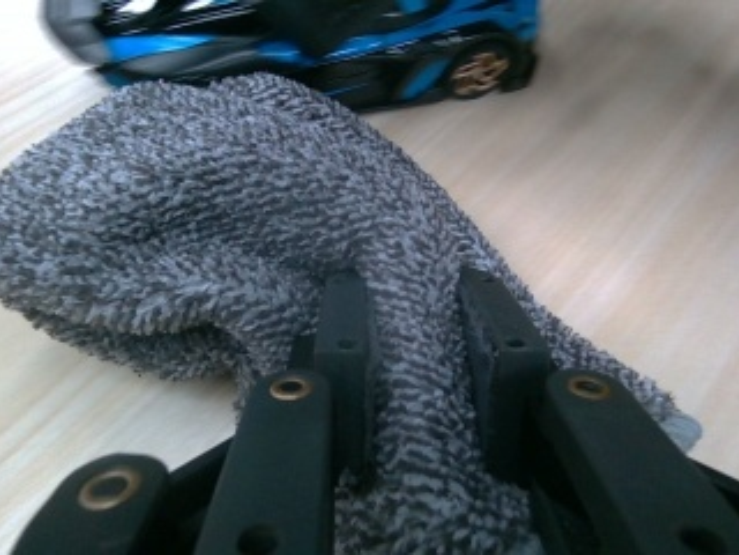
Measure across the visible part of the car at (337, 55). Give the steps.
True size ≈ 13.4 cm
Edges: (77, 55), (536, 55)
Size in pixels = 536 - 77 = 459 px
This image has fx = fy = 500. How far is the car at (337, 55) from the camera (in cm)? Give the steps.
Distance = focal length * true size / size in pixels = 500 * 13.4 / 459 = 14.6 cm
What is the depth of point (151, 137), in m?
0.089
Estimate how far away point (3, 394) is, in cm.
12.2
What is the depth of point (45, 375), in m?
0.124
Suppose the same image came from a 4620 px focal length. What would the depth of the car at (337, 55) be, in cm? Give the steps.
Distance = focal length * true size / size in pixels = 4620 * 13.4 / 459 = 134.9 cm
